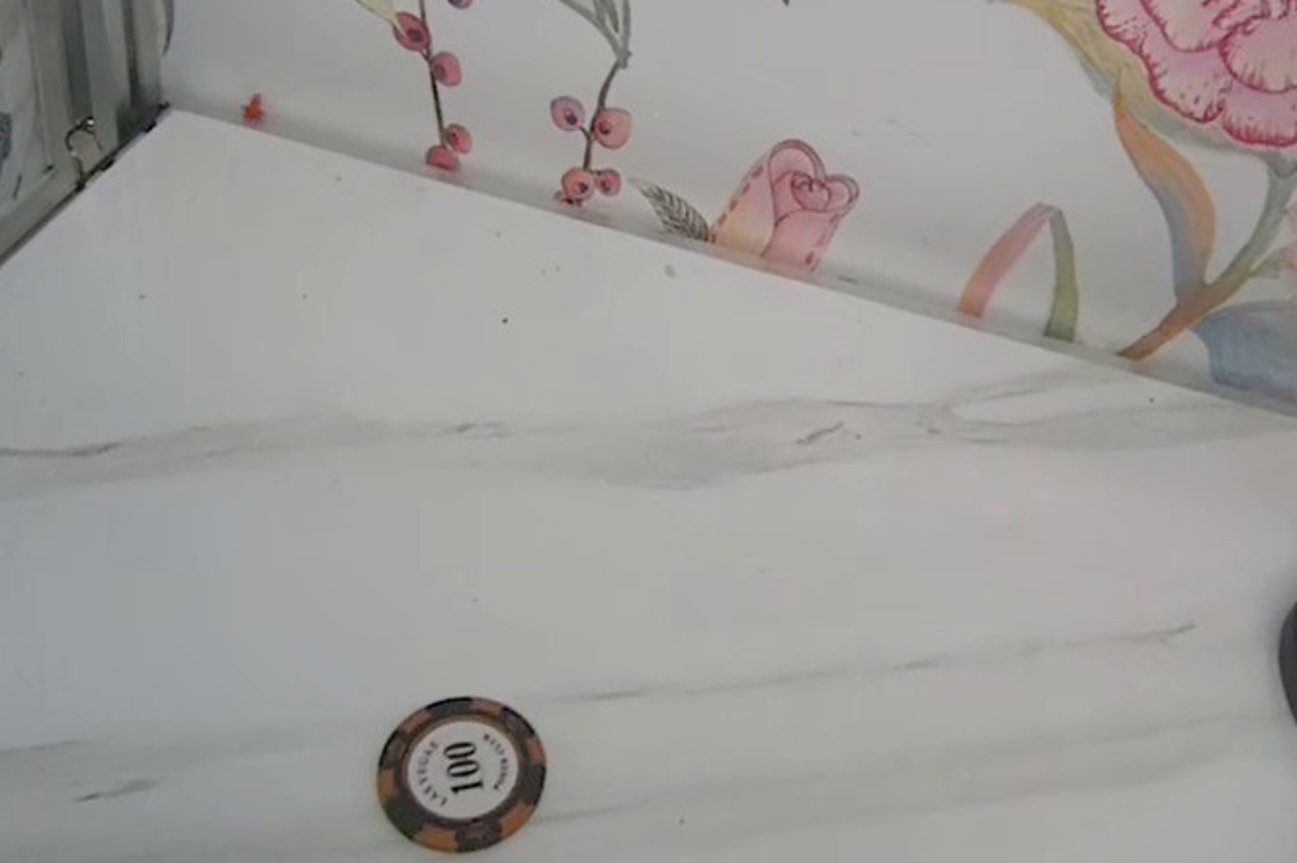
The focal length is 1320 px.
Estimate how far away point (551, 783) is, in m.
0.330
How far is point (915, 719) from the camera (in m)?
0.370
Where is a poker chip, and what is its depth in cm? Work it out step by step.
Position in the image: (460, 770)
Opposite edges: (377, 775), (543, 775)
Size in pixels = 543 - 377 = 166 px
True size ~ 4.0 cm
Depth = focal length * true size / size in pixels = 1320 * 4.0 / 166 = 31.8 cm
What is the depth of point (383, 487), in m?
0.391
